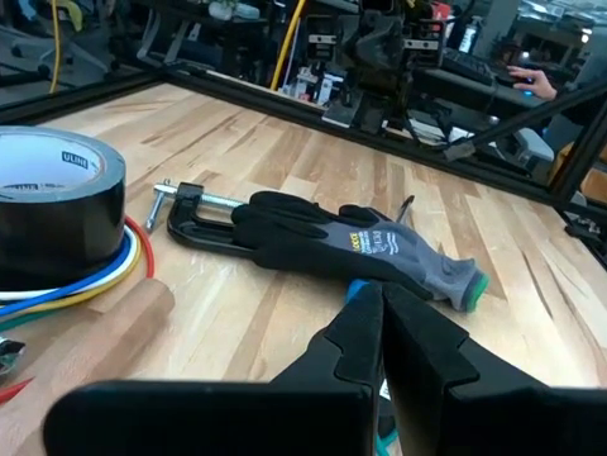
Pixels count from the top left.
the point at (x=161, y=267) z distance from camera - 12.7 inches
the point at (x=60, y=128) depth (from camera) - 19.0 inches
farther item, the point at (x=407, y=335) vs the point at (x=425, y=294) - the point at (x=425, y=294)
